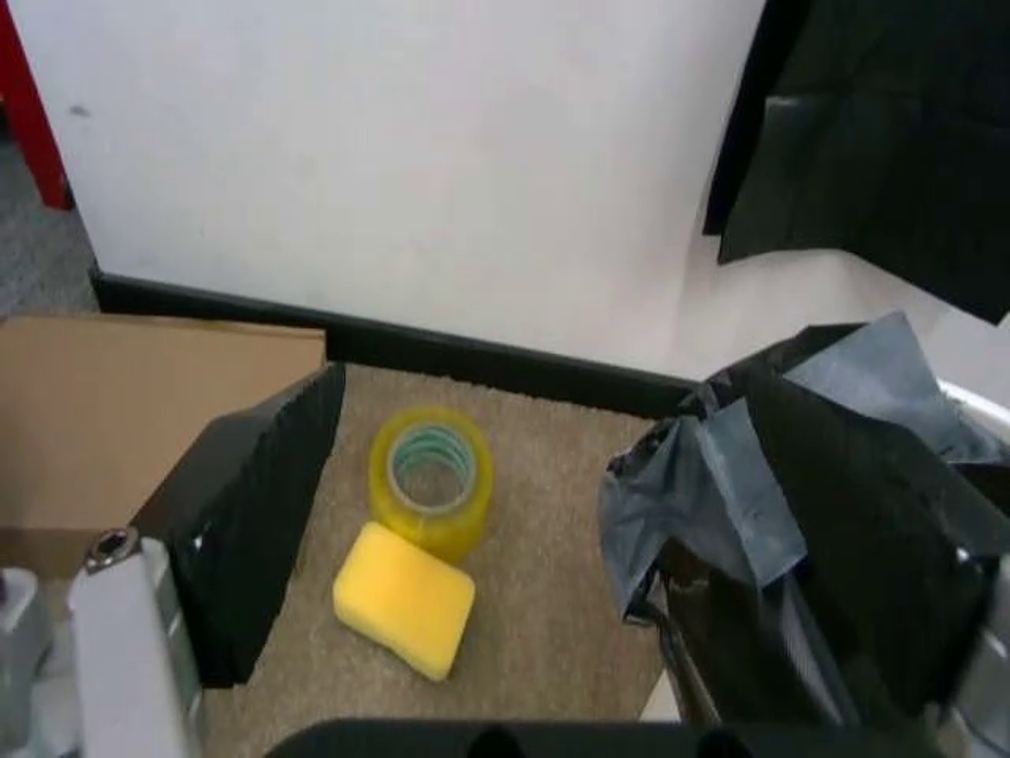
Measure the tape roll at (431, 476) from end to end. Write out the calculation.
True size ≈ 12.1 cm
Endpoints: (373, 447), (487, 504)
Apparent size = sqrt((487 - 373)^2 + (504 - 447)^2) = 127 px
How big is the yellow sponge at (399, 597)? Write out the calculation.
True size ≈ 11.2 cm
Endpoints: (343, 566), (461, 633)
Apparent size = sqrt((461 - 343)^2 + (633 - 566)^2) = 136 px
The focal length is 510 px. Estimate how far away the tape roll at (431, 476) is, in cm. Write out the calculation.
Depth = focal length * true size / apparent size = 510 * 12.1 / 127 = 48.6 cm
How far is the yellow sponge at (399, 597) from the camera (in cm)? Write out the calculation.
Depth = focal length * true size / apparent size = 510 * 11.2 / 136 = 42.0 cm
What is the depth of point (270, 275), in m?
0.55
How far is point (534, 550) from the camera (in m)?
0.52
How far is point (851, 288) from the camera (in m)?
0.54
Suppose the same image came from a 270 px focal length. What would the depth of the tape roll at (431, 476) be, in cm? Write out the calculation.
Depth = focal length * true size / apparent size = 270 * 12.1 / 127 = 25.7 cm
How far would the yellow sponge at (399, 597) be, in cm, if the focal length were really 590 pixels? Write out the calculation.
Depth = focal length * true size / apparent size = 590 * 11.2 / 136 = 48.6 cm
